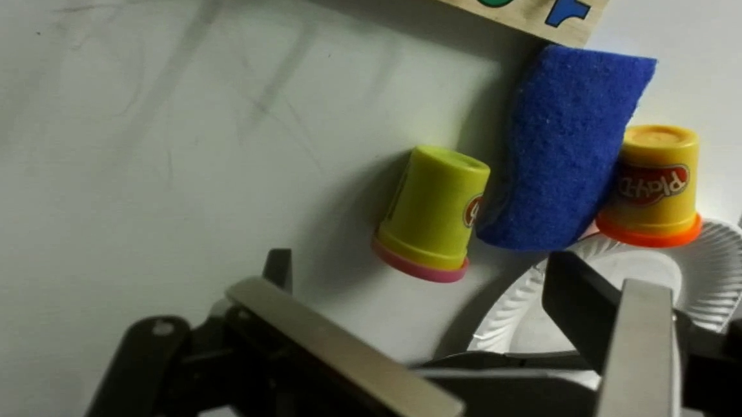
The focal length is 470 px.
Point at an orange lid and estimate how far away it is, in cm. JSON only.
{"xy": [656, 233], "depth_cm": 24.9}
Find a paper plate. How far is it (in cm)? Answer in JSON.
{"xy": [509, 306], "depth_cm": 31.5}
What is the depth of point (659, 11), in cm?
24.0
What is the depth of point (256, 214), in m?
0.243
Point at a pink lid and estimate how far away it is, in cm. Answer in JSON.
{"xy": [418, 269], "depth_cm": 21.9}
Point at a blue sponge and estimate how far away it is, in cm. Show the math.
Location: (562, 152)
Edge pixels: (519, 250), (597, 51)
Span in pixels = sqrt((597 - 519)^2 + (250 - 51)^2) = 214 px
True span: about 11.2 cm
Depth = focal length * true span / span in pixels = 470 * 11.2 / 214 = 24.6 cm
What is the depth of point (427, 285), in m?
0.302
